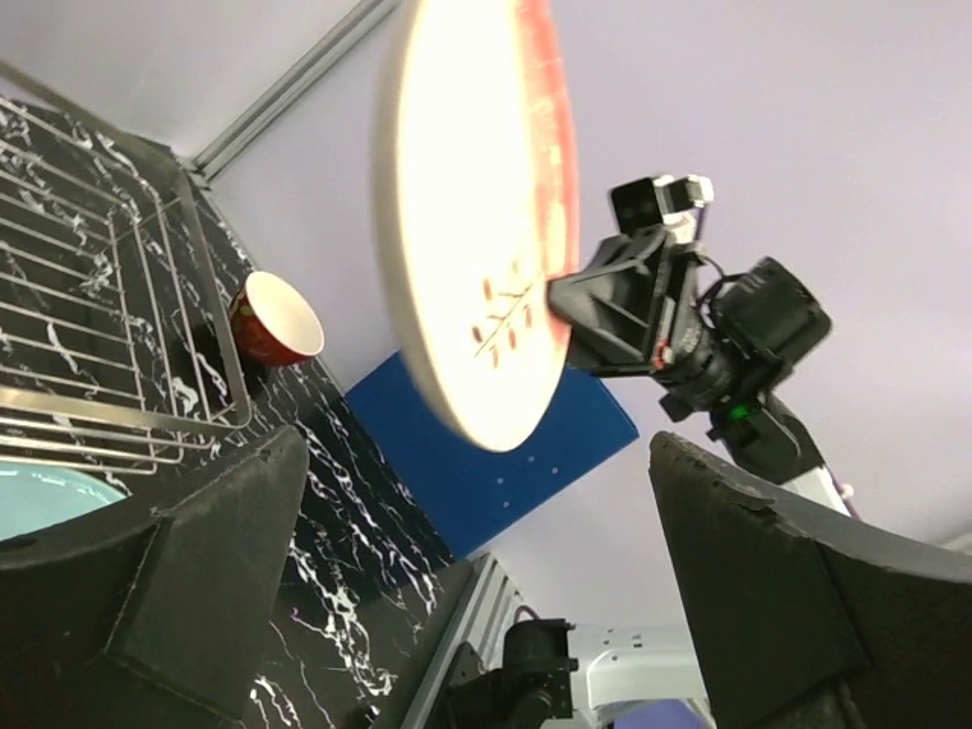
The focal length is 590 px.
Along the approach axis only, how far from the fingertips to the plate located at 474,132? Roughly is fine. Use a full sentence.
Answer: Only counting the approach direction, the plate located at 474,132 is forward of the fingertip plane by 14 cm.
